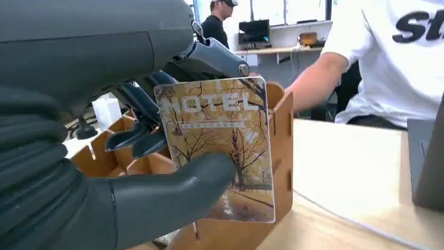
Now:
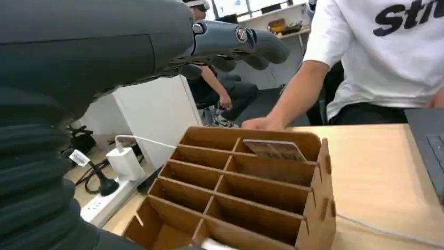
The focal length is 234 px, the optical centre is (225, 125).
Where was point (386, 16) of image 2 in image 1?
[408, 22]
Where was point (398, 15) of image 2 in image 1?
[420, 24]
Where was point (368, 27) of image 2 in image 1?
[387, 30]
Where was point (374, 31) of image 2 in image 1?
[393, 37]
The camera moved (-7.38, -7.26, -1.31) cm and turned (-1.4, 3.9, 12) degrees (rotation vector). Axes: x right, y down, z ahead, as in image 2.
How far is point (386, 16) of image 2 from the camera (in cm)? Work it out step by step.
In image 1: (408, 22)
Lens distortion: small
Corrected for the turn = (408, 22) rotated by (1.4, -3.9, -12) degrees = (361, -13)
Shift in y = -13 - 16 = -29 px
Pixels from centre = -13 - 125 = -138 px
Depth = (focal length * move down - pixels from centre * move ahead) / shift = (234 * (-7.26) - (-138) * (-1.31)) / (-29) = (-1698.84 - 180.78) / (-29) = -1879.62 / (-29) = 64.8 cm
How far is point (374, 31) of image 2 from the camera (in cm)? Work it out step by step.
In image 1: (393, 37)
Lens distortion: small
Corrected for the turn = (393, 37) rotated by (1.4, -3.9, -12) degrees = (350, 4)
Shift in y = 4 - 31 = -27 px
Pixels from centre = 4 - 125 = -121 px
Depth = (focal length * move down - pixels from centre * move ahead) / shift = (234 * (-7.26) - (-121) * (-1.31)) / (-27) = (-1698.84 - 158.51) / (-27) = -1857.35 / (-27) = 68.8 cm
